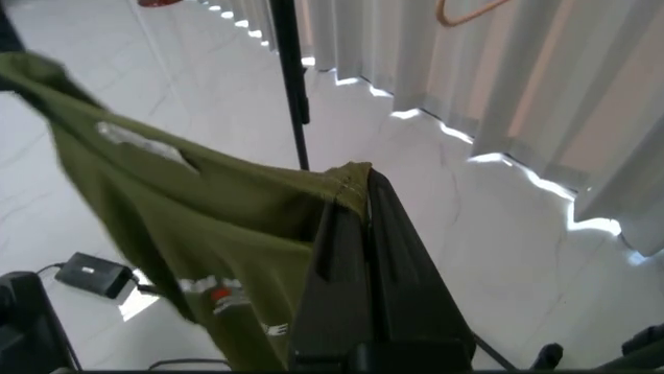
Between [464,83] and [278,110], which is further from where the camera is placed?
[278,110]

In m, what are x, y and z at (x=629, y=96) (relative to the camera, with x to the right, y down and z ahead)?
(0.788, -0.240, 0.901)

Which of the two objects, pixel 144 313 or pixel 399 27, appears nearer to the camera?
pixel 144 313

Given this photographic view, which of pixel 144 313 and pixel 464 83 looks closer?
pixel 144 313

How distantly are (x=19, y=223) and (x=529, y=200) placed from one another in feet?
6.106

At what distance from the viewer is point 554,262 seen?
102.7cm

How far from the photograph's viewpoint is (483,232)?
1.111m

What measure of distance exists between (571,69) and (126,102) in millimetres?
1938

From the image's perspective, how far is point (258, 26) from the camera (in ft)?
6.788

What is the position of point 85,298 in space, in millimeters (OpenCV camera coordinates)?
(-747, 337, 1016)

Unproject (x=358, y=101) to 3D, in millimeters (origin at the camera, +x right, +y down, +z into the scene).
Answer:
(126, -404, 1620)

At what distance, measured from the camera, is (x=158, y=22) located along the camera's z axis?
242.5 centimetres

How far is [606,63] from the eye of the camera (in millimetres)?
890

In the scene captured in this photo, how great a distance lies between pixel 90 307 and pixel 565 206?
1546 millimetres

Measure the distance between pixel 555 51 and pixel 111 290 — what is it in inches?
57.97

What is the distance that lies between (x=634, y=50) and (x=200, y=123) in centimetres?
156.9

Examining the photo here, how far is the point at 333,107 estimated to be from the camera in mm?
1603

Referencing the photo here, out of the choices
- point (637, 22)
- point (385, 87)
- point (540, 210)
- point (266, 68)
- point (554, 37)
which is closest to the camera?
point (637, 22)

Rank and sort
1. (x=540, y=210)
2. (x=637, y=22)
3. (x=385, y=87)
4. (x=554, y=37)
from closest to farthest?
(x=637, y=22), (x=554, y=37), (x=540, y=210), (x=385, y=87)

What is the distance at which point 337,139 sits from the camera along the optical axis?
1.454 meters

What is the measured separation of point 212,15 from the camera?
7.952 feet

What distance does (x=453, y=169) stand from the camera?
4.253 ft

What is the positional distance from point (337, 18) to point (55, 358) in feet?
4.878
